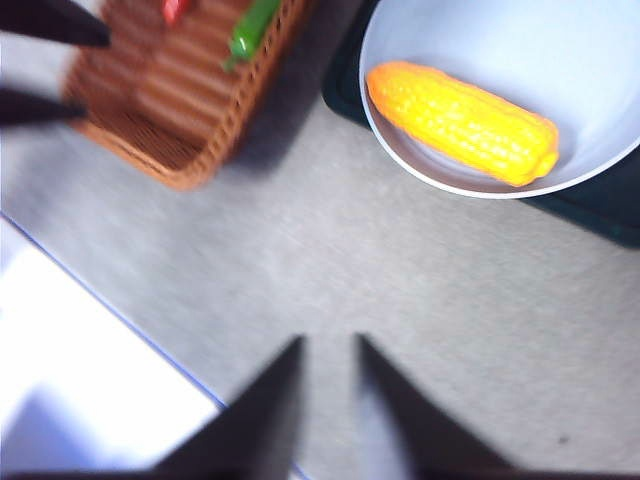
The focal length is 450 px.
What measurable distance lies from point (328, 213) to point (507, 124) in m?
0.147

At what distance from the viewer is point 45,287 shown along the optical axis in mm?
459

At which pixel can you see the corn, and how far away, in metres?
(466, 121), 0.281 metres

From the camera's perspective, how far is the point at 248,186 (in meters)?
0.390

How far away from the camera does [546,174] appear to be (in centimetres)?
29.0

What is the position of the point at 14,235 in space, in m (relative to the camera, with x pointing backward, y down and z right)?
(-0.486, -0.003, -0.337)

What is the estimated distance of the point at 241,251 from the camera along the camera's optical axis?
38.3 cm

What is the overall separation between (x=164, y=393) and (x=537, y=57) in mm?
395

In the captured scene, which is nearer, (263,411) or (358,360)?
(263,411)

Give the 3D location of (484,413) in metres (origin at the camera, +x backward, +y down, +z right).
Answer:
(-0.302, 0.117, 0.104)

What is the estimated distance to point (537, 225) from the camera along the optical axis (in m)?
0.306

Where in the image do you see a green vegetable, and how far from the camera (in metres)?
(252, 25), 0.356 metres

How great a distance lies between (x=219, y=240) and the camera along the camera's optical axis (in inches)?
15.47

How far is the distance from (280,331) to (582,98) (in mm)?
272

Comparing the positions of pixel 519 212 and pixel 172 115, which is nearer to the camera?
pixel 519 212

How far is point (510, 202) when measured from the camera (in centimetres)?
31.3

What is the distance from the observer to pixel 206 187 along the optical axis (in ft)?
1.330

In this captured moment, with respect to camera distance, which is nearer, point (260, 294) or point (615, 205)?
point (615, 205)

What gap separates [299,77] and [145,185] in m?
0.178
